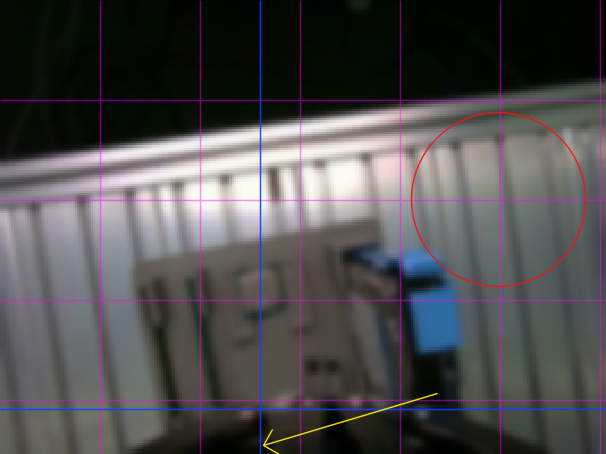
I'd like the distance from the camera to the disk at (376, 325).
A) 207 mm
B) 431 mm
A) 207 mm
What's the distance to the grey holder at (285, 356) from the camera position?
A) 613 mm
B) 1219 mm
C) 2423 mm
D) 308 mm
D) 308 mm
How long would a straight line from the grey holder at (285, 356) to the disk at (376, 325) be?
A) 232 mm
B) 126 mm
B) 126 mm
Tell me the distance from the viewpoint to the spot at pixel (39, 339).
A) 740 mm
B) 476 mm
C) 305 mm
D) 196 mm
C) 305 mm
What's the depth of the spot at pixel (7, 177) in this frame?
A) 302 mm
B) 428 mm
A) 302 mm
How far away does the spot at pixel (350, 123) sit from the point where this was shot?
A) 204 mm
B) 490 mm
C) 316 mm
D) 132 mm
C) 316 mm
